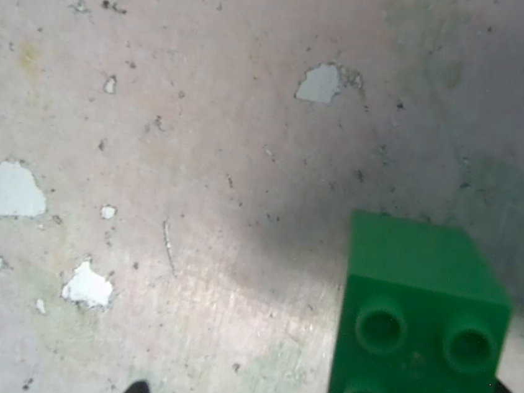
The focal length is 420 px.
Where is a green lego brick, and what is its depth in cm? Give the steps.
Position in the image: (428, 310)
Endpoints: (340, 318), (501, 347)
Apparent size = √((501 − 340)² + (347 − 318)²) = 164 px
Actual size ≈ 2.8 cm
Distance from the camera = focal length × actual size ÷ apparent size = 420 × 2.8 ÷ 164 = 7.2 cm
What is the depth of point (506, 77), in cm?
10.7
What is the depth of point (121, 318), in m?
0.134
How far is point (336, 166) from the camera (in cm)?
11.7
